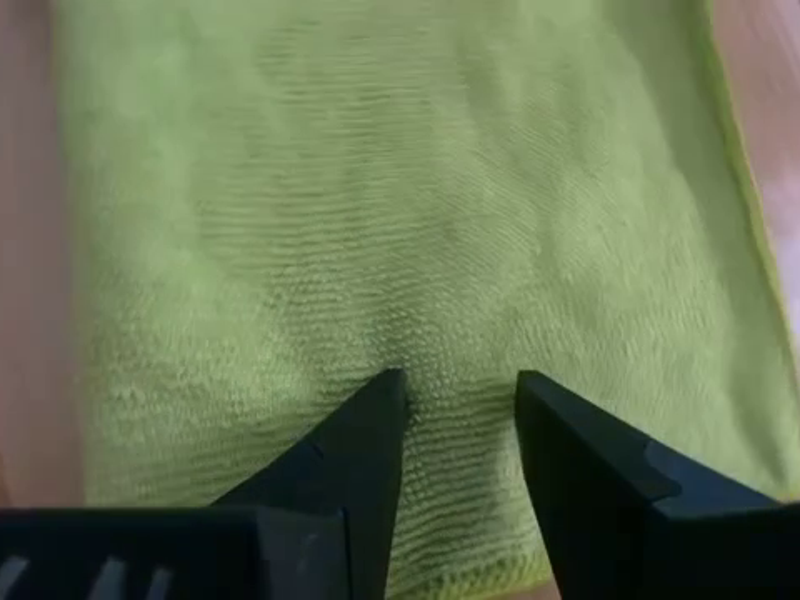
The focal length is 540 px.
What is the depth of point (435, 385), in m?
0.108
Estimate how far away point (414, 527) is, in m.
0.102
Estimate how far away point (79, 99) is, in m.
0.101
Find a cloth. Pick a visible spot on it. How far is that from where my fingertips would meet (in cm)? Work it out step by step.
Where the fingertips would meet: pixel (459, 393), depth: about 10.9 cm
Cloth: pixel (420, 185), depth: about 11.6 cm
Forward = object depth - fingertip depth = 11.6 - 10.9 = 0.7 cm
Right of the fingertips: about -0.8 cm
Down from the fingertips: about -4.3 cm
Straight-line distance = sqrt(forward^2 + right^2 + down^2) = sqrt(0.7^2 + (-0.8)^2 + (-4.3)^2) = 4.4 cm
